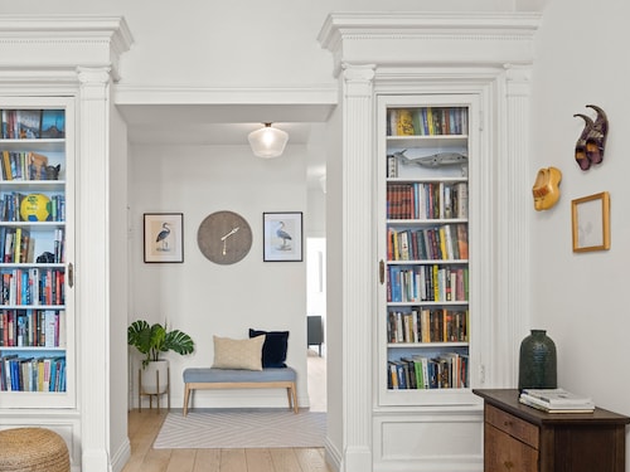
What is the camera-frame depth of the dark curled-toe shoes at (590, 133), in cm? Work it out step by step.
Edge pixels: (587, 104), (588, 170)
Physical size across the view ≈ 31.6 cm
Size in pixels = √((588 − 587)² + (170 − 104)²) = 66 px
Focal length ≈ 600 px
Distance from the camera = focal length × physical size ÷ size in pixels = 600 × 31.6 ÷ 66 = 287.3 cm
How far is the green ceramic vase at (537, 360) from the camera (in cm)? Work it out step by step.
Edge pixels: (537, 329), (537, 389)
Physical size across the view ≈ 30.7 cm
Size in pixels = 389 − 329 = 60 px
Distance from the camera = focal length × physical size ÷ size in pixels = 600 × 30.7 ÷ 60 = 307.0 cm
